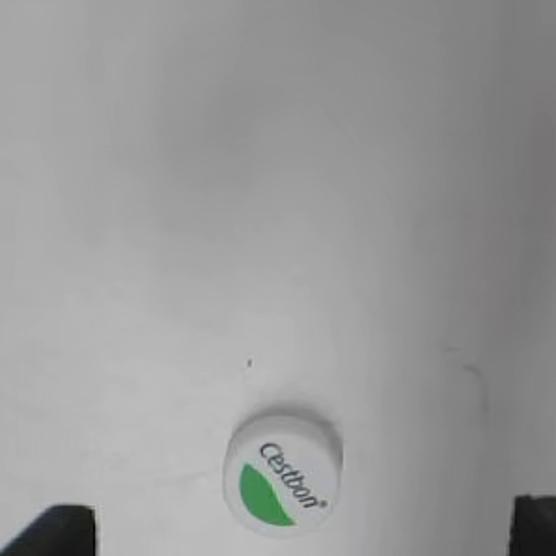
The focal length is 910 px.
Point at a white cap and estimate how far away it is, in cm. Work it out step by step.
Position in the image: (282, 472)
Edges: (282, 415), (282, 536)
Span in the image = 536 − 415 = 121 px
Actual span ≈ 3.1 cm
Distance = focal length × actual span / span in the image = 910 × 3.1 / 121 = 23.3 cm
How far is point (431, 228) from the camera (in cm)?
22.5
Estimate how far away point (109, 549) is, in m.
0.252
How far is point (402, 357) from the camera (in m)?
0.235
